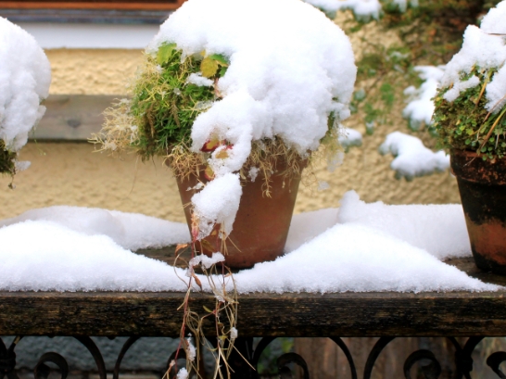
### Camera distance of the snow covered plant at <235, 95>?
Close to 94.6 centimeters.

### For the log: distance between the clay pot rim at <503, 171> and pixel <401, 280>?
Close to 18.2 centimeters.

### What distance separates pixel <381, 260> from the camera?
That's 99.7 centimeters.

